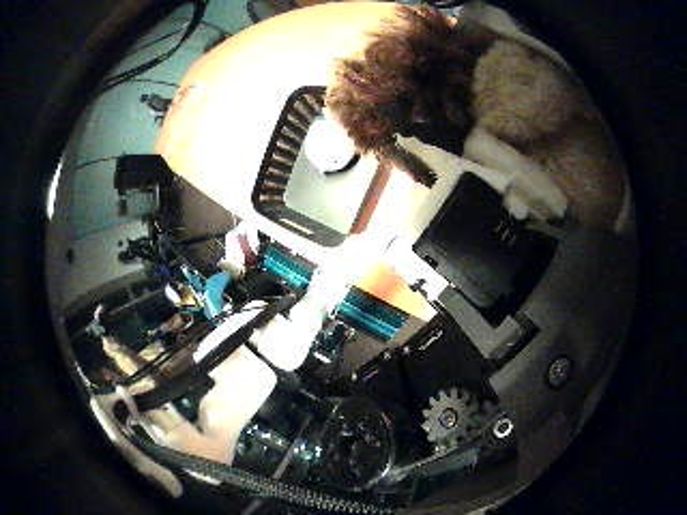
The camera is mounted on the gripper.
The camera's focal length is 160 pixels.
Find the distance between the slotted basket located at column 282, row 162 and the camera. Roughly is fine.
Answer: It's about 42 cm away.
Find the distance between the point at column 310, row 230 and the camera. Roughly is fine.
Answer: It's about 41 cm away.
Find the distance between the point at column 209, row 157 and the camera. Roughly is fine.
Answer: It's about 60 cm away.
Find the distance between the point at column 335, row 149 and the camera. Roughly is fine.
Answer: It's about 34 cm away.
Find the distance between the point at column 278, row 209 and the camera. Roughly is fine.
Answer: It's about 46 cm away.
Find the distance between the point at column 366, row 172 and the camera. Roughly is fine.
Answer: It's about 42 cm away.
